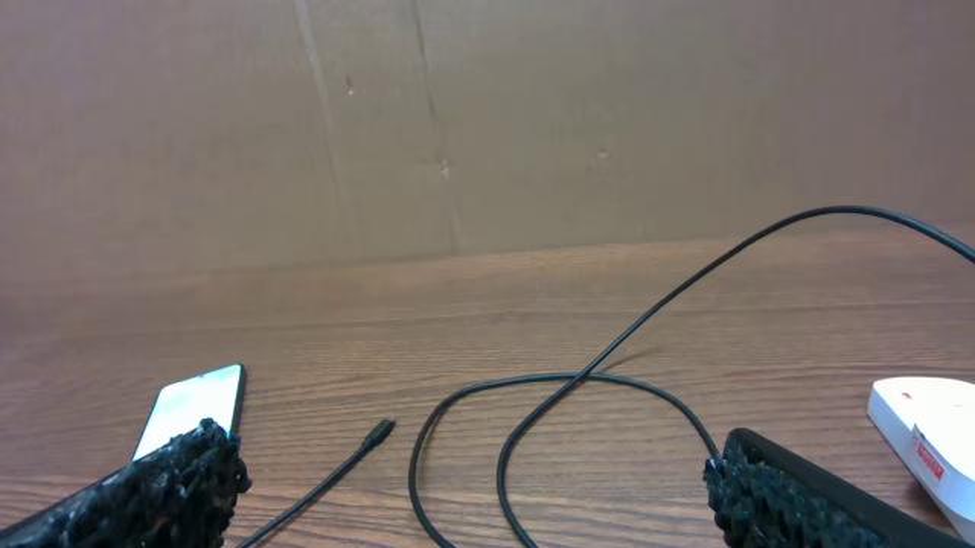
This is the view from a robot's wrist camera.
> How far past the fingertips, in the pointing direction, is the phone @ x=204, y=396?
It's 27.3 cm.
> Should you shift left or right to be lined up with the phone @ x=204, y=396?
Left for the phone @ x=204, y=396.
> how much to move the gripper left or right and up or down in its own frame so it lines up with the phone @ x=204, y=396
You'd move 24.7 cm to the left and 20.8 cm down.
